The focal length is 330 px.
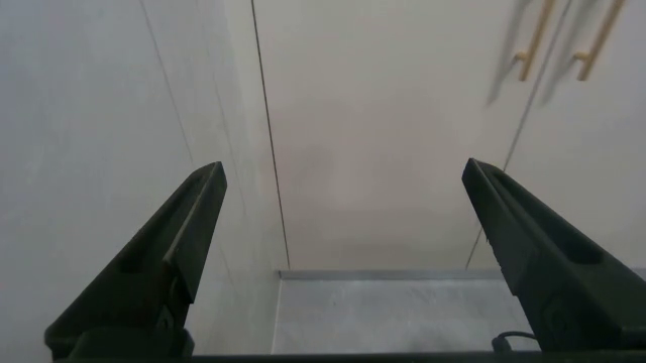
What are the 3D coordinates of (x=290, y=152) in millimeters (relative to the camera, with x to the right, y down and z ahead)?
(-51, -53, 527)

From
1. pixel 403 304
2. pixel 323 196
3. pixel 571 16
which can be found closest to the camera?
pixel 571 16

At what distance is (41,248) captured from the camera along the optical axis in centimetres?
14.8

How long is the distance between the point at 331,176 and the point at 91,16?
1.378 ft

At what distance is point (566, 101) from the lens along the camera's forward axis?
0.49m

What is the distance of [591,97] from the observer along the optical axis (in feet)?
1.59

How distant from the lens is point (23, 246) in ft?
0.46

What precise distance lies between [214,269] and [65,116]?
0.25 meters

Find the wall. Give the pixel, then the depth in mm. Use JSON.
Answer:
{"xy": [91, 111], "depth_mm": 174}

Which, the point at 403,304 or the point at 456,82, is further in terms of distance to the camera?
the point at 403,304

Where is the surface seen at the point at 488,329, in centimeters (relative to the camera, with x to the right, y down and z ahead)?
(37.5, 32.4, 73.8)

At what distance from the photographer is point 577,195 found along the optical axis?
0.60 metres

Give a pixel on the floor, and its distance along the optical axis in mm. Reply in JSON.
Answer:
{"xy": [384, 313], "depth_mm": 775}

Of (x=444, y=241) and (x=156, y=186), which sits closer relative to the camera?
(x=156, y=186)

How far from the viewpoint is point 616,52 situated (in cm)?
44.6

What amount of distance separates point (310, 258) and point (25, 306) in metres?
0.57

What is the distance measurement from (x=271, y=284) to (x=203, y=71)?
50.2 centimetres

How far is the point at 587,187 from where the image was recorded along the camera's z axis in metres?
0.59

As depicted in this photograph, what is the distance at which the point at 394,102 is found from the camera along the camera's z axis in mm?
480
